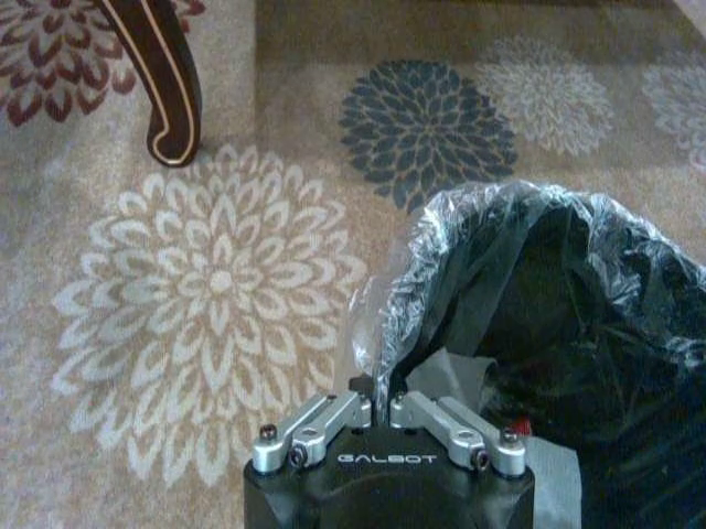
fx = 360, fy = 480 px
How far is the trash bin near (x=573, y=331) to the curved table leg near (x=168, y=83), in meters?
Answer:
I get 0.568 meters.
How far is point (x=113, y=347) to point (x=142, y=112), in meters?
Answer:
I get 0.358 meters.
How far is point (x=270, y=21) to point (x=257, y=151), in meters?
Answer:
I get 0.319 meters.
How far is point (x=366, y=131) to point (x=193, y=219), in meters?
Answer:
I get 0.351 meters.
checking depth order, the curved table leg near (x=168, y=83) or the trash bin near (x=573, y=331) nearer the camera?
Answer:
The trash bin is closer.
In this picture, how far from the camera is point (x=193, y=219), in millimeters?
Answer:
The camera is 591 millimeters from point (x=193, y=219).
